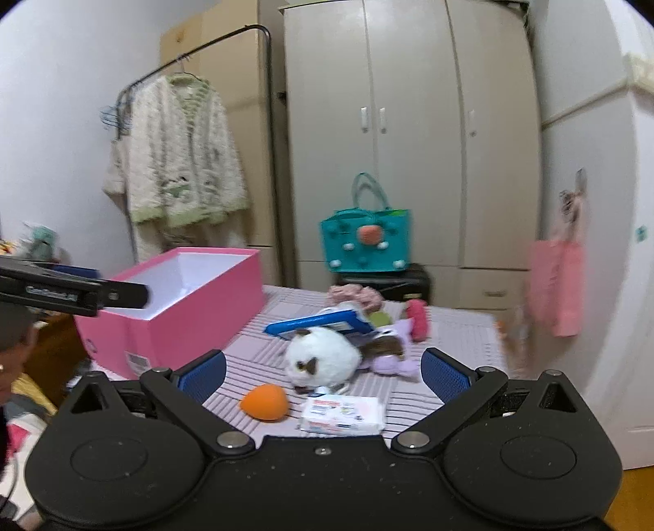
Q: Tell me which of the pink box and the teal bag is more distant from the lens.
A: teal bag
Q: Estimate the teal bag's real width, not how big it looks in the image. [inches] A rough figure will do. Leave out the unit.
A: 12
